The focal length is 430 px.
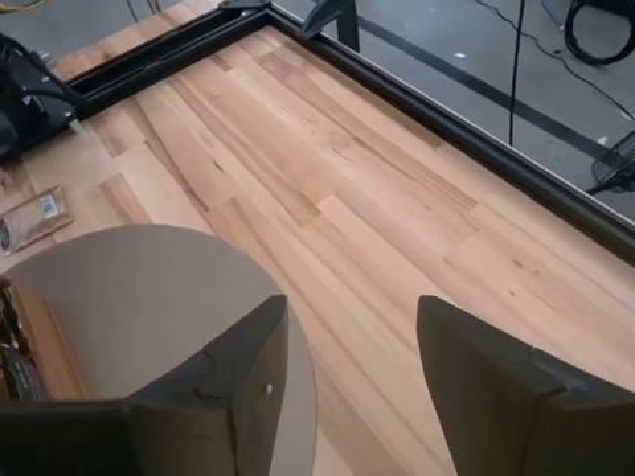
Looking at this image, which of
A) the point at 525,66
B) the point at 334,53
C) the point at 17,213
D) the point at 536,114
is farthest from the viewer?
the point at 525,66

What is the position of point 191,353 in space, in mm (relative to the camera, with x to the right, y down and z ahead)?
(-105, 96, 354)

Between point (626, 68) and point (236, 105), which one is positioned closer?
point (236, 105)

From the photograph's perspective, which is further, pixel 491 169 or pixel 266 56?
pixel 266 56

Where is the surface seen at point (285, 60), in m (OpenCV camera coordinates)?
(-0.044, -0.242, 0.581)

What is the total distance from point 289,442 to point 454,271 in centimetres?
19.2

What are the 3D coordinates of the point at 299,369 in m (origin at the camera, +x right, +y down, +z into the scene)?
(-0.014, 0.103, 0.335)

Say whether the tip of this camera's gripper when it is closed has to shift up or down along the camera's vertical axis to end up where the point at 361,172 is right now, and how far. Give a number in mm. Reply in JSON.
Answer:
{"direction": "up", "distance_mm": 87}

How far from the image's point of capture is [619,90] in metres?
1.678

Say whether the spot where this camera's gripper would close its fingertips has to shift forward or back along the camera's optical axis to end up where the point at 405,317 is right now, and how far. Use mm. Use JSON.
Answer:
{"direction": "forward", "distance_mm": 240}

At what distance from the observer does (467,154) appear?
44.2cm

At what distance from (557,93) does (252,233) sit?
1762 millimetres

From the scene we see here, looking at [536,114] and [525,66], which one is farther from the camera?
[525,66]

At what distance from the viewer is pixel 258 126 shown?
0.511 m

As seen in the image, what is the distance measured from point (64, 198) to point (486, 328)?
0.514 m

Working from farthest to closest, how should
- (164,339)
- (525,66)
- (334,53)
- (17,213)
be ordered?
(525,66) > (334,53) > (17,213) > (164,339)

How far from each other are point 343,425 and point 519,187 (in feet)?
0.894

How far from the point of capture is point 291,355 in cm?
34.2

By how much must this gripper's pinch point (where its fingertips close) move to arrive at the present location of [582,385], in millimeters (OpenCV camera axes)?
(29, 2, -47)

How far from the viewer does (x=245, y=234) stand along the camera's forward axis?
0.418 meters

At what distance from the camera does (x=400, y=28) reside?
7.059ft

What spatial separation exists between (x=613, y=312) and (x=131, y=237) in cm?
43.6

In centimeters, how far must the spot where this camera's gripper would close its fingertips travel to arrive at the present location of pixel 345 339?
24.4

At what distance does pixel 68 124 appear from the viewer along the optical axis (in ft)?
1.796

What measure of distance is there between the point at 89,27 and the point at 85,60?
2.318 m

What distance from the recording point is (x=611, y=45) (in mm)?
1790

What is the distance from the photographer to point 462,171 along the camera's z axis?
1.410 ft
